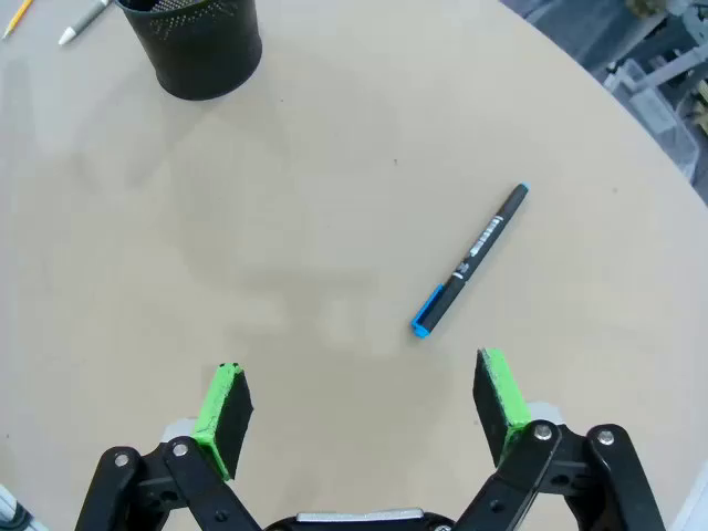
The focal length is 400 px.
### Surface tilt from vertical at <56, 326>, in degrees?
90

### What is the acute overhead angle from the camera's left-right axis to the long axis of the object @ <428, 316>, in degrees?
50

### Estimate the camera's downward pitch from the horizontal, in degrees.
80

